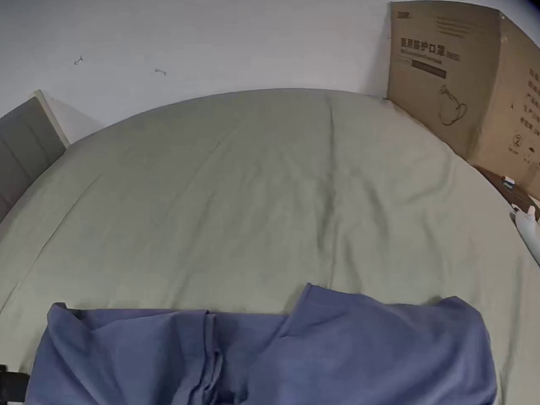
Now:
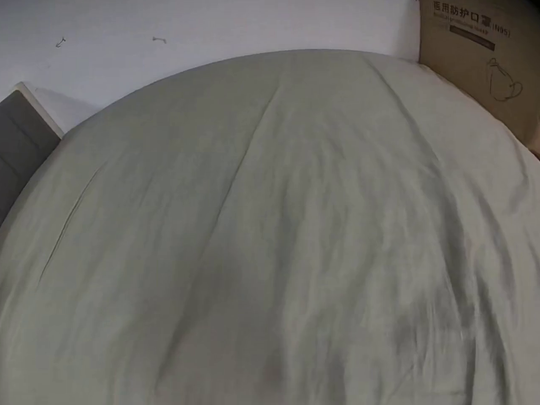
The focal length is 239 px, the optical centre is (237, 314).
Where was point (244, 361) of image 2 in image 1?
[161, 290]
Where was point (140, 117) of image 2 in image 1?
[133, 141]
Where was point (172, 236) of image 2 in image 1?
[136, 224]
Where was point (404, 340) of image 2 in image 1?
[268, 279]
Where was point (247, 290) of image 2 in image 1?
[172, 252]
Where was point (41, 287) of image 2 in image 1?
[39, 258]
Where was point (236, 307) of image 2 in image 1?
[163, 261]
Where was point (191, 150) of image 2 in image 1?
[161, 171]
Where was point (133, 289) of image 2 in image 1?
[106, 254]
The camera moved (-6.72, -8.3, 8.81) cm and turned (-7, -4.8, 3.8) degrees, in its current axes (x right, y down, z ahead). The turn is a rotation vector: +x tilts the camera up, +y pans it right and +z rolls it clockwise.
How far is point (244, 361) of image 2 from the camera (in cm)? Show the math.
Same point in image 1: (161, 290)
Lens distortion: small
Corrected for the turn = (161, 290) rotated by (7, 4.8, -3.8) degrees = (179, 265)
Parallax in y = 265 - 361 = -96 px
Pixels from centre = 265 - 314 = -49 px
Depth = (focal length × move down - pixels from centre × move ahead) / parallax = (239 × (-8.3) - (-49) × 8.81) / (-96) = (-1983.7 - (-431.69)) / (-96) = -1552.01 / (-96) = 16.2 cm
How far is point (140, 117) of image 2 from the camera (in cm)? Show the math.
Same point in image 1: (133, 141)
Lens distortion: too large to triangulate
Depth ≈ 39.0 cm
